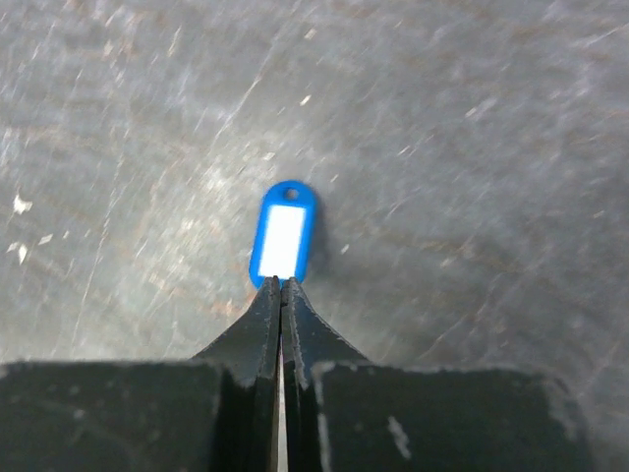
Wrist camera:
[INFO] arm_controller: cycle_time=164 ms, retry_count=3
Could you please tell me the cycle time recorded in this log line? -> 164 ms
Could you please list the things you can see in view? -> A blue tag with a white label, a worn dark grey surface, and a pair of dark gripper fingers.
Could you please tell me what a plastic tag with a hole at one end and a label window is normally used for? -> Labelling keys.
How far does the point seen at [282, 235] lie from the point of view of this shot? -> ~0.171 m
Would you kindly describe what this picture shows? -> A dark two-fingered gripper is pointing at a small blue tag with a white label area, which lies on a scuffed grey surface.
